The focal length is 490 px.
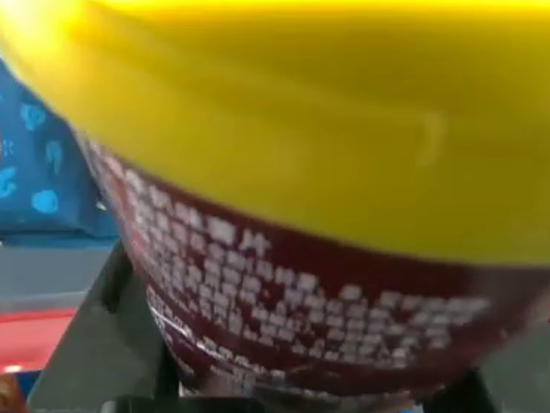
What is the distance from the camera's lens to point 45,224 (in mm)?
322

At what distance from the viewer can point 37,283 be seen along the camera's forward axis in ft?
1.03

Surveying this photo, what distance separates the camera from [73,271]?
323 millimetres

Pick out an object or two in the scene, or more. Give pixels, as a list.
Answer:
- yellow plastic lid [346,150]

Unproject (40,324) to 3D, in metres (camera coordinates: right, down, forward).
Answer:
(-0.146, 0.073, 0.296)

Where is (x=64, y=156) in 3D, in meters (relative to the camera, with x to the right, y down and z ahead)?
(-0.143, -0.034, 0.321)

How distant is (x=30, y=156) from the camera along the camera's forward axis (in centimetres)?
30.3

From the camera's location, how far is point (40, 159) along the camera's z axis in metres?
0.31

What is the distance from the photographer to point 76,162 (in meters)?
0.33

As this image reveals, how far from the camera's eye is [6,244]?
337mm

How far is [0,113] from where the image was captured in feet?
0.96
